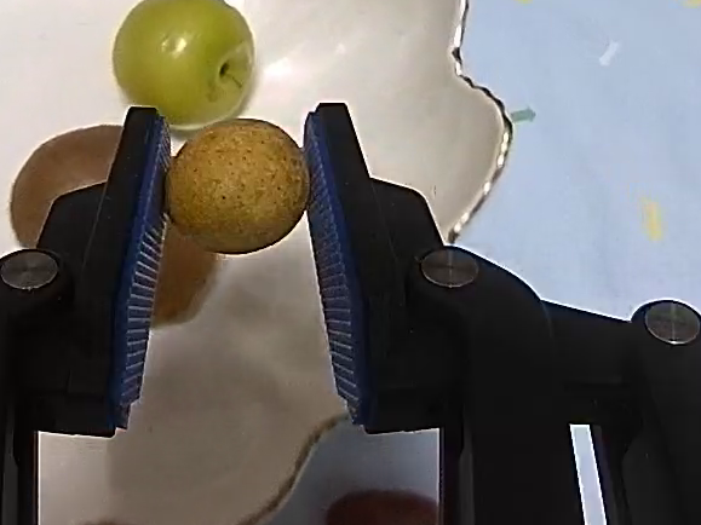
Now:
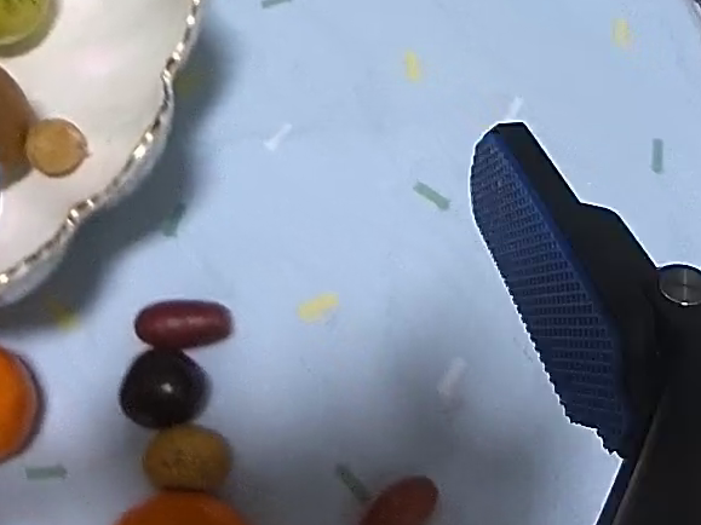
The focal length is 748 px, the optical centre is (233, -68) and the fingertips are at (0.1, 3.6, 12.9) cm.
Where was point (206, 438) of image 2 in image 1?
out of view
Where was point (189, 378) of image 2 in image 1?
out of view
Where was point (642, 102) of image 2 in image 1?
out of view
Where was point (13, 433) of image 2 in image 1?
out of view
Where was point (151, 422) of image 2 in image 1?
out of view
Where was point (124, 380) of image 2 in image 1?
out of view
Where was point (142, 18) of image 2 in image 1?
[373, 123]
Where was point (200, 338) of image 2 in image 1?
out of view
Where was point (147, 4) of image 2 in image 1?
[382, 106]
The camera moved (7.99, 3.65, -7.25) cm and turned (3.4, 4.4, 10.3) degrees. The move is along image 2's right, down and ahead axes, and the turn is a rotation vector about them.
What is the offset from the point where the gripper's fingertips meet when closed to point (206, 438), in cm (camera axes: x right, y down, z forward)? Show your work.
In image 1: out of view, so can't triangulate
Estimated depth ≈ 19.1 cm
Right of the camera ≈ -0.8 cm
Down from the camera ≈ 15.5 cm
Offset = (right, down, depth) - fingertips = (-0.8, 15.5, 19.1) - (0.1, 3.6, 12.9) = (-0.9, 11.9, 6.2) cm
Would closing now pinch that exact spot? no
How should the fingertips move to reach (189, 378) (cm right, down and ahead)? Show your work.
In image 1: out of view, so can't triangulate
Estimated depth ≈ 20.8 cm
Right of the camera ≈ -1.4 cm
Down from the camera ≈ 14.2 cm
Offset = (right, down, depth) - fingertips = (-1.4, 14.2, 20.8) - (0.1, 3.6, 12.9) = (-1.5, 10.6, 7.9) cm
Would closing now pinch that exact spot? no
